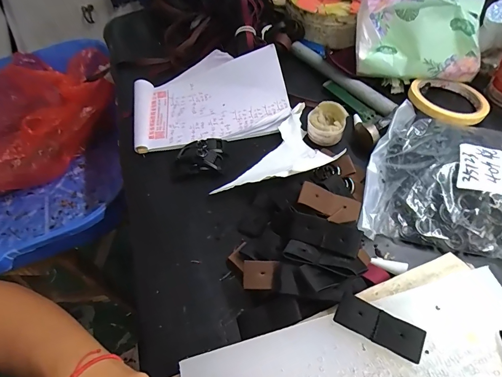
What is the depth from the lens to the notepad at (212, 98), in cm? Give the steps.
Opposite edges: (134, 108), (285, 87)
Actual size across the view ≈ 21.8 cm
Size in pixels = √((285 - 134)² + (108 - 87)²) = 152 px
Focal length ≈ 330 px
Depth = focal length · actual size / size in pixels = 330 · 21.8 / 152 = 47.3 cm
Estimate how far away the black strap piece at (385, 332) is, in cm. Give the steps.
Opposite edges: (337, 306), (422, 349)
Actual size across the view ≈ 7.2 cm
Size in pixels = √((422 - 337)² + (349 - 306)²) = 95 px
Depth = focal length · actual size / size in pixels = 330 · 7.2 / 95 = 25.0 cm
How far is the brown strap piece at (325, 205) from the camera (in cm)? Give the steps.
Opposite edges: (299, 193), (358, 217)
Actual size across the view ≈ 6.5 cm
Size in pixels = √((358 - 299)² + (217 - 193)²) = 64 px
Depth = focal length · actual size / size in pixels = 330 · 6.5 / 64 = 33.5 cm
